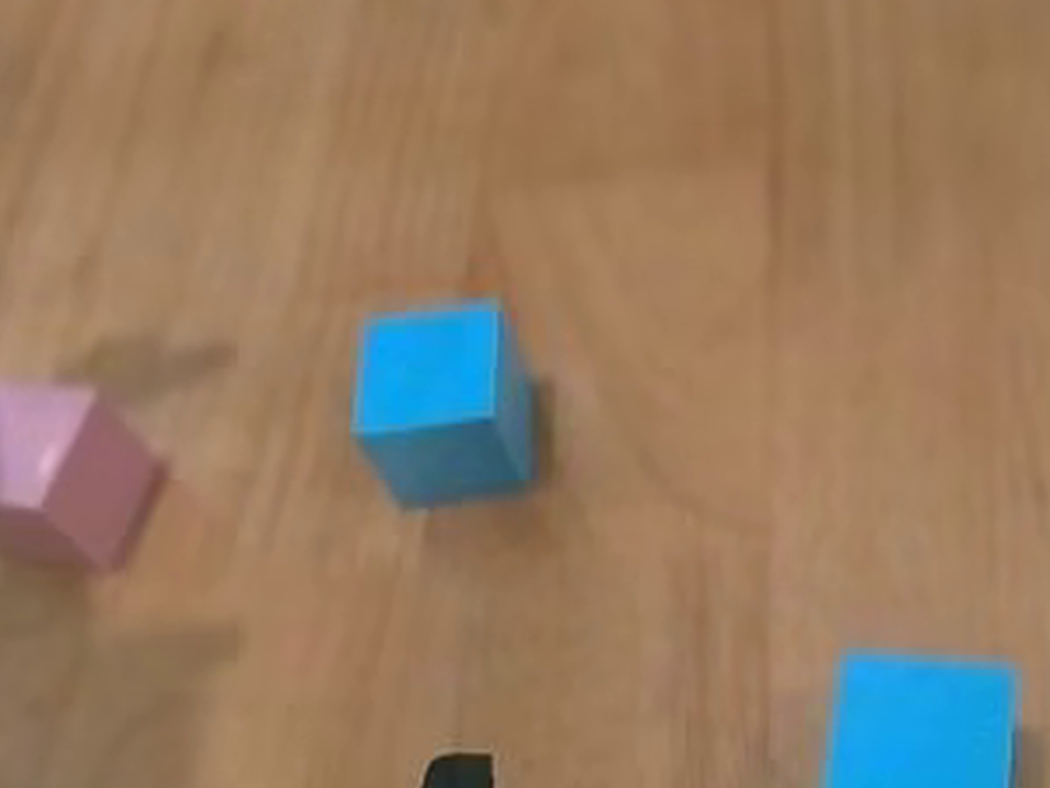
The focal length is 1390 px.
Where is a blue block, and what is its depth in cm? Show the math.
Position in the image: (922, 765)
Edges: (824, 762), (1016, 775)
Size in the image = √((1016 − 824)² + (775 − 762)²) = 192 px
True size ≈ 3.1 cm
Distance = focal length × true size ÷ size in the image = 1390 × 3.1 ÷ 192 = 22.4 cm
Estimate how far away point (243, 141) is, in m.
0.385
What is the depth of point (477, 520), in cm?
30.3
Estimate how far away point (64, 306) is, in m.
0.362
